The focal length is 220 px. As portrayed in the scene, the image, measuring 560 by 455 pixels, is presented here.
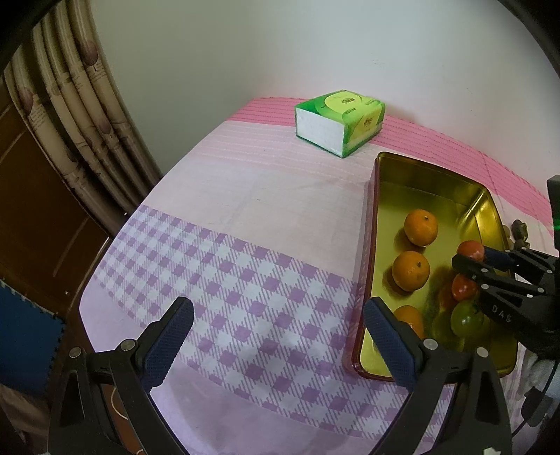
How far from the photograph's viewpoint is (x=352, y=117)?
24.9 cm

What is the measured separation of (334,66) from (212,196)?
0.371 metres

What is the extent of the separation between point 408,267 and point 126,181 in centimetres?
109.7

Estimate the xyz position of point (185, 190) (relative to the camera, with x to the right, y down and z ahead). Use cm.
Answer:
(-13.4, -6.7, 28.5)

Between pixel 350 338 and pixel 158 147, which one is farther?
pixel 158 147

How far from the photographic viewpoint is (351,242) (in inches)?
8.40

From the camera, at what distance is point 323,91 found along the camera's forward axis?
0.397m

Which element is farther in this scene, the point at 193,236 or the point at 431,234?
the point at 193,236

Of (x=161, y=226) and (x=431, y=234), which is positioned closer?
(x=431, y=234)

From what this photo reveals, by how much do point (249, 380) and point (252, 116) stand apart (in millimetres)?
448

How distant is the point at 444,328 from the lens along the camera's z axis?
0.148 meters

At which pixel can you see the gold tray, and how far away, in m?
(373, 224), 0.167 m

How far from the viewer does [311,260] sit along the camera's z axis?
206 mm

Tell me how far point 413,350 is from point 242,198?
0.240m

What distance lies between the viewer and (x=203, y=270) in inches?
8.30

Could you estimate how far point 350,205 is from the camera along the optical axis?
0.785ft

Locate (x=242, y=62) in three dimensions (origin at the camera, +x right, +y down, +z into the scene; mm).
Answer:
(-89, -426, 393)

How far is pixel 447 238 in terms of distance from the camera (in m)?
0.200
